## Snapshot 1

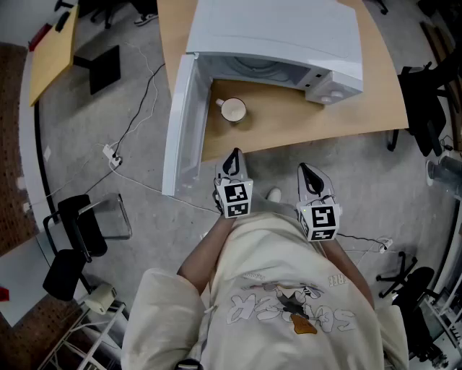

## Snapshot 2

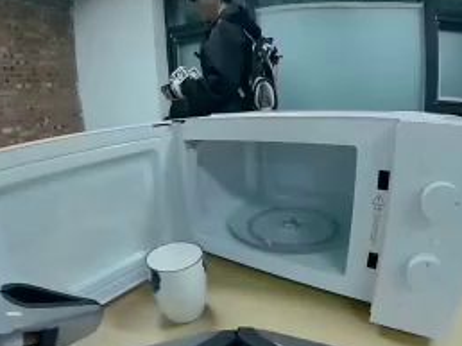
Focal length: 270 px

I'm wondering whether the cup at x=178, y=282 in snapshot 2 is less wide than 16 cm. Yep.
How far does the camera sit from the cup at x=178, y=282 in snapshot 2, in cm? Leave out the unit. 31.5
